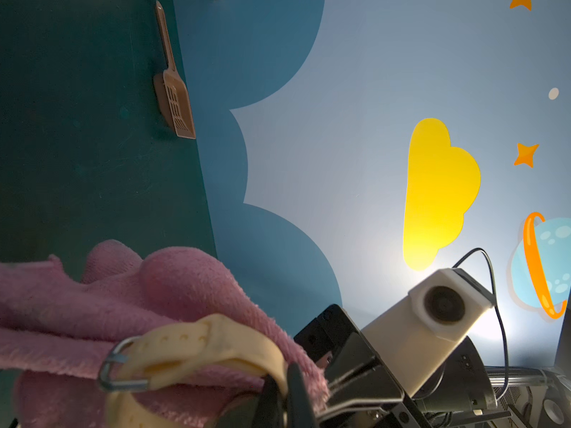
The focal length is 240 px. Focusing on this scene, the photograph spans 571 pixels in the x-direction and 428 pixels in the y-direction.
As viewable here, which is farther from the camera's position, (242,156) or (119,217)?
(242,156)

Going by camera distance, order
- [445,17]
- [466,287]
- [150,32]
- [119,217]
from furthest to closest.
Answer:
1. [445,17]
2. [150,32]
3. [119,217]
4. [466,287]

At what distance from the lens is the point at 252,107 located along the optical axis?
57.4 cm

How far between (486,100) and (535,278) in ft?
1.469

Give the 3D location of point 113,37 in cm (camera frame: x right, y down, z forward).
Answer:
(-22.4, -21.4, 32.7)

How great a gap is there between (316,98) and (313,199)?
216 mm

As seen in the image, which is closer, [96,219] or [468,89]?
[96,219]

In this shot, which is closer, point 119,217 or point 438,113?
point 119,217

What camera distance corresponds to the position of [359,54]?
0.541m

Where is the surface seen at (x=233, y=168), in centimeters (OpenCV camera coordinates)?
(-12.9, -10.3, 60.4)

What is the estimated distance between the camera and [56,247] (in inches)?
8.64

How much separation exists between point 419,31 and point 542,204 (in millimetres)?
476

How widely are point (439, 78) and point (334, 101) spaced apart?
0.224 meters

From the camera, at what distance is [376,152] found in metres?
0.579

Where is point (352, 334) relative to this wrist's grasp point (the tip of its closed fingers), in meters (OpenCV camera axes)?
(0.050, 0.025, 0.079)

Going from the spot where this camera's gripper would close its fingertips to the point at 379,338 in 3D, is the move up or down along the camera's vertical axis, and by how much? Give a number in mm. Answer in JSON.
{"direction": "down", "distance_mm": 29}

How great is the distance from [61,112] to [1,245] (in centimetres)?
13.1

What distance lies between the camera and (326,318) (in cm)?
18.7

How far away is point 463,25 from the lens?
0.521 metres

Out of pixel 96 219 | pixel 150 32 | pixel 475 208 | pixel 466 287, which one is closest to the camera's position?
pixel 466 287

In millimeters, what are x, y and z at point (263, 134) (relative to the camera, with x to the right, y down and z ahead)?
(-53, -174, 584)

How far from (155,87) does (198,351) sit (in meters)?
0.442

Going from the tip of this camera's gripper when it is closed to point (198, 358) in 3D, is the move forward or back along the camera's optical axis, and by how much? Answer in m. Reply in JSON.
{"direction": "back", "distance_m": 0.017}

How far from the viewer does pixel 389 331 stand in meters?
0.169

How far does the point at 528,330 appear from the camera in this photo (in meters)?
0.649

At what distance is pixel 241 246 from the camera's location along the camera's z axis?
645 millimetres

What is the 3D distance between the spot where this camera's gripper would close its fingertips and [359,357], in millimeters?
88
